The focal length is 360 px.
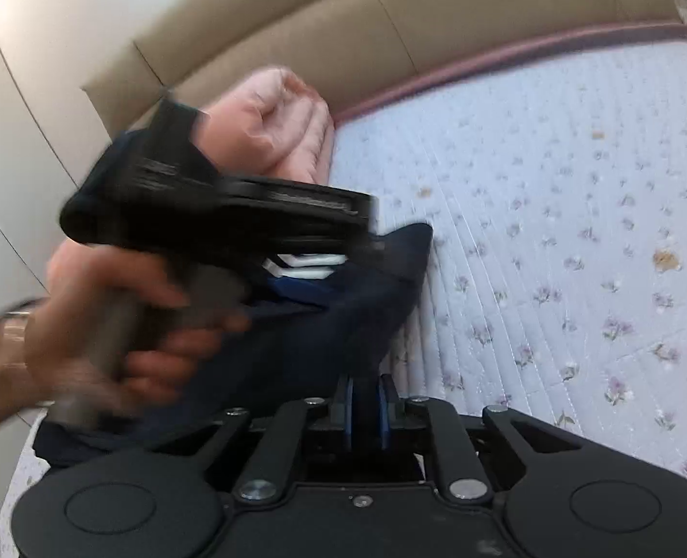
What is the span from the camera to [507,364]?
0.721 feet

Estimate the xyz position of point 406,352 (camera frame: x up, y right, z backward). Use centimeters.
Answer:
(-5.6, 4.7, -26.9)

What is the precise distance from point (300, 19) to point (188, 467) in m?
0.968

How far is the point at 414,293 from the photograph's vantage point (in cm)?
29.5

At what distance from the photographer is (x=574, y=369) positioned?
190 mm

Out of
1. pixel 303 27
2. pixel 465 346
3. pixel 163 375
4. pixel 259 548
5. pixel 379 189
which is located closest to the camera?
pixel 259 548

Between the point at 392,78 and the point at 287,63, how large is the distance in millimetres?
273

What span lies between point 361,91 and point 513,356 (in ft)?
2.686

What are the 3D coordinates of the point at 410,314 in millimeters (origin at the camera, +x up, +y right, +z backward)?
(-29, 55, -291)

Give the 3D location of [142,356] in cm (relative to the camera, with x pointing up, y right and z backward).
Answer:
(-3.7, -9.9, -15.5)

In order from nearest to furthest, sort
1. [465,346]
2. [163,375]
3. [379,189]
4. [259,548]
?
[259,548] → [163,375] → [465,346] → [379,189]

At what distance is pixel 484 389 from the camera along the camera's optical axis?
0.215 m

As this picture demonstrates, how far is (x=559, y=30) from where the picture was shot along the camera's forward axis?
0.572 metres

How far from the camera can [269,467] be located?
0.061 meters

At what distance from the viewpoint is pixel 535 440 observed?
0.234 ft

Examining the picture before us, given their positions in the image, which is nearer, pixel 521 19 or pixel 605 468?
pixel 605 468

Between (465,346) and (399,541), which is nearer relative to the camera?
(399,541)

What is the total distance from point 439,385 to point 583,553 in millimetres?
207

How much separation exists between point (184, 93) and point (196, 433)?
109.3cm

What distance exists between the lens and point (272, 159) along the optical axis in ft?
1.571

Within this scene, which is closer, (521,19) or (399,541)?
(399,541)

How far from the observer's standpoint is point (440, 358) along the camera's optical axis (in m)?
0.249

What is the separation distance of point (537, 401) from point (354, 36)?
872 mm
